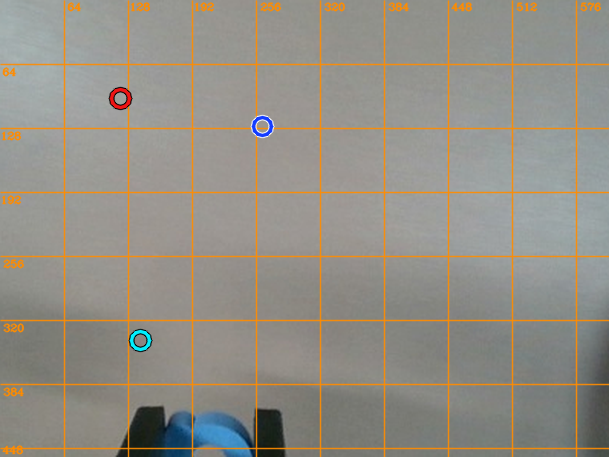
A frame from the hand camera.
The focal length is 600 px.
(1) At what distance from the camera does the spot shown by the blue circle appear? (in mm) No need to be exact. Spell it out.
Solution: Two hundred thirty-nine millimetres
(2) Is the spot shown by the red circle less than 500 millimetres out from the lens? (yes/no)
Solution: Yes
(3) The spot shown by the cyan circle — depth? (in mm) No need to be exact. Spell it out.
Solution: Two hundred forty-one millimetres
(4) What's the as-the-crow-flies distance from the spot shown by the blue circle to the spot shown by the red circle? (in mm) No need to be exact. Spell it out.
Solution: Fifty-eight millimetres
